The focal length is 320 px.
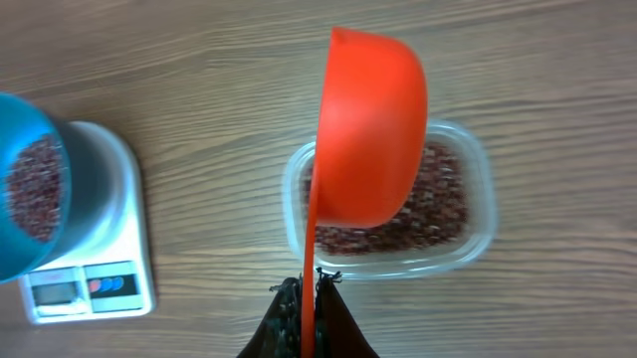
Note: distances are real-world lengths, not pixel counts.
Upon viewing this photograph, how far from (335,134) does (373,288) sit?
26.1 centimetres

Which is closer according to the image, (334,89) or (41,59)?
(334,89)

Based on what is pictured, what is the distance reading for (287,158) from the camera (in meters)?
0.34

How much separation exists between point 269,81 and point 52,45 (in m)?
0.28

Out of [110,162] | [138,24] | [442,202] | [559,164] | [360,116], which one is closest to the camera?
[360,116]

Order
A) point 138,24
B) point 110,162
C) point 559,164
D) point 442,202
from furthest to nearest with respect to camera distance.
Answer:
point 138,24 → point 110,162 → point 559,164 → point 442,202

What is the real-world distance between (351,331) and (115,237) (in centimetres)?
35.7

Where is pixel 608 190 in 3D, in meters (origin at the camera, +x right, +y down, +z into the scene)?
(0.261, 0.012, 0.285)

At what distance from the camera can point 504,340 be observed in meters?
0.30

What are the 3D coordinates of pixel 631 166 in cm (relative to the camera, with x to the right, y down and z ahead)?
(27.8, -1.0, 28.3)

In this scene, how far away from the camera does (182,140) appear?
14.10 inches

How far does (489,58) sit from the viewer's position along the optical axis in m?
0.31

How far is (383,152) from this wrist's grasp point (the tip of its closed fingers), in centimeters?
4.7

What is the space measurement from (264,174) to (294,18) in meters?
0.17

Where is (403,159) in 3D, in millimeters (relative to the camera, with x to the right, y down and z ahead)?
(26, -5, 98)

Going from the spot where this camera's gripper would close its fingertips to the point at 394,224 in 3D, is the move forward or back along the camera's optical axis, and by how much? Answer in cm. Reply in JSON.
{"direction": "forward", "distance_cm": 18.5}

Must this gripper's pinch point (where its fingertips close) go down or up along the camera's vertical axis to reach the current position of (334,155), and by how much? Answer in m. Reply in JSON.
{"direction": "up", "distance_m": 0.041}

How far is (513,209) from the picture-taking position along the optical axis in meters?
0.30

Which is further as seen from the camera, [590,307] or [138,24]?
[138,24]

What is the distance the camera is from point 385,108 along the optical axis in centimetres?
9.5

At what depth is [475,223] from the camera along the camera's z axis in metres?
0.25

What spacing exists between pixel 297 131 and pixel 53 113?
0.31 metres

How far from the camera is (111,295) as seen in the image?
1.145 ft

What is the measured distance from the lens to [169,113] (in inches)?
14.25

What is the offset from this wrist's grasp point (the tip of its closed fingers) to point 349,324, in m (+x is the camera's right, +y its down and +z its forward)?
(0.007, -0.005, -0.029)

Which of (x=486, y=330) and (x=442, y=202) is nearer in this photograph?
(x=442, y=202)

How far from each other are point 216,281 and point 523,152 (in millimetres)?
332
